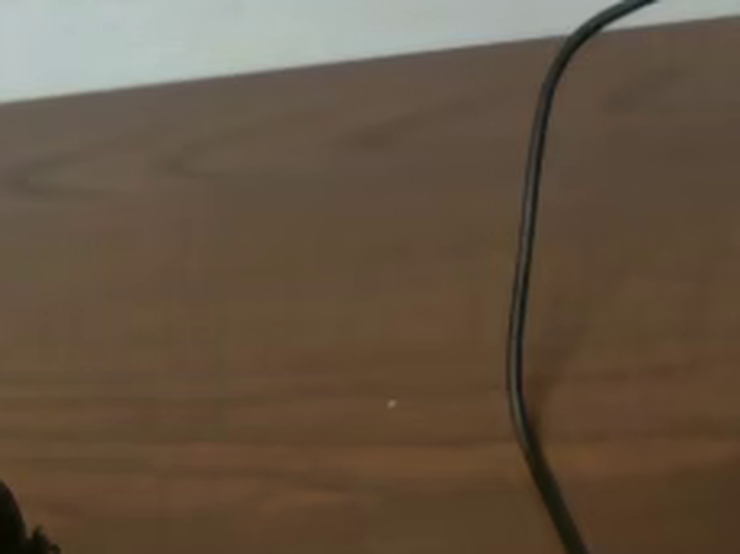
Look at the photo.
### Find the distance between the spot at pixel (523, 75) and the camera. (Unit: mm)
The depth is 562 mm.

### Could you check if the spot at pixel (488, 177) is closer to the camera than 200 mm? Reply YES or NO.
NO.

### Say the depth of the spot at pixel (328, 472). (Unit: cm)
35.3 cm.

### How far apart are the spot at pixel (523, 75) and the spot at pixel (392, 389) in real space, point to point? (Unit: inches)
I'd say 9.8 in.

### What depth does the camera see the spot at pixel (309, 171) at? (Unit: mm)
Close to 529 mm.

